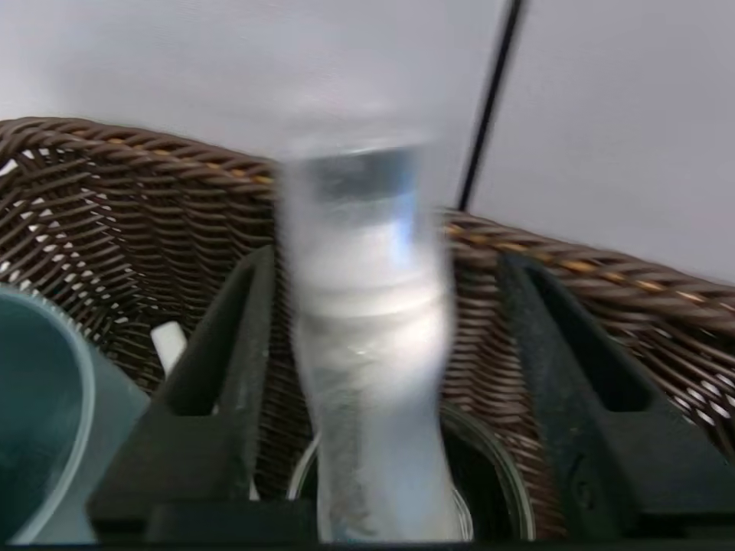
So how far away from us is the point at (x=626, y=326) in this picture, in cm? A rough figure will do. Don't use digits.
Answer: seventeen centimetres
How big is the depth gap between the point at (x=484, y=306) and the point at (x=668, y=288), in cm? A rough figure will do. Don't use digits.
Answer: three centimetres
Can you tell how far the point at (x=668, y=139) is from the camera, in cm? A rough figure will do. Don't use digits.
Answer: fifteen centimetres
